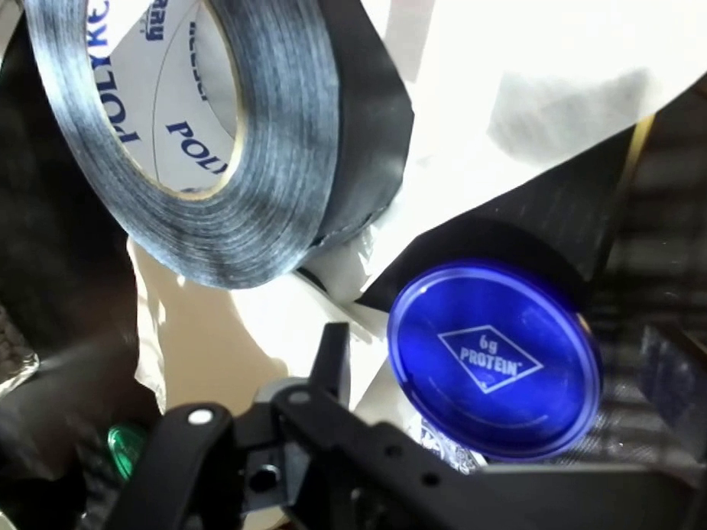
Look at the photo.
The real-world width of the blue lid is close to 9.0 centimetres.
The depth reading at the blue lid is 22.4 centimetres.
